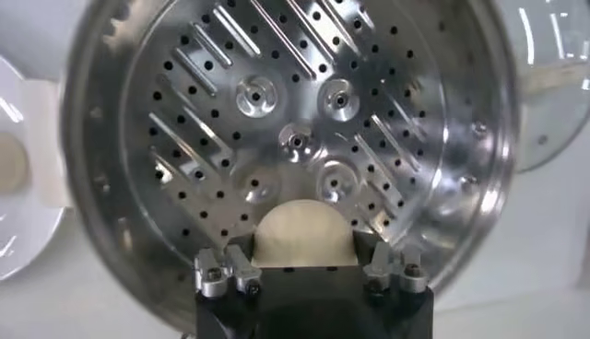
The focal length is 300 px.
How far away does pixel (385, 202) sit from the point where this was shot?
approximately 0.288 m
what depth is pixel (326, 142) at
approximately 0.267 m
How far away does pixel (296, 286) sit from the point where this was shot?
approximately 0.155 m
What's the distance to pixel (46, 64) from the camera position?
approximately 0.344 m
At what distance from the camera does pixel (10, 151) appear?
approximately 0.349 m
